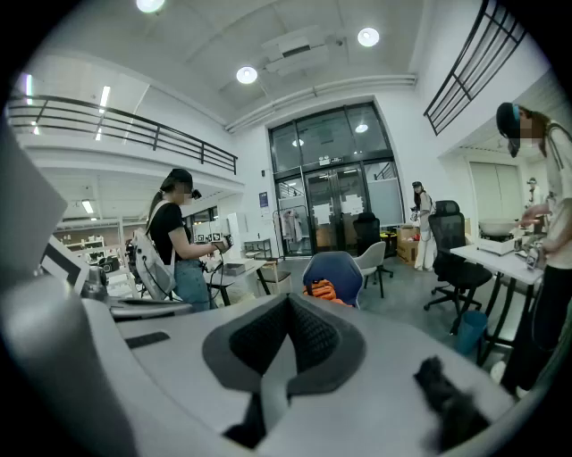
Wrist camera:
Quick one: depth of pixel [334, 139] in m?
3.49 metres
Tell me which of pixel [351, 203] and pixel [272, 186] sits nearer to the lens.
Pixel [351, 203]
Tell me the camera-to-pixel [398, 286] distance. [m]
1.58 metres
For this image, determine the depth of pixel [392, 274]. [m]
1.90 metres
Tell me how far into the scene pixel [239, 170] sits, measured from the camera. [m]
4.31 metres
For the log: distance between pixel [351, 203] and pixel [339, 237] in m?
0.98 metres
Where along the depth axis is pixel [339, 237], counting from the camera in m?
3.57 metres
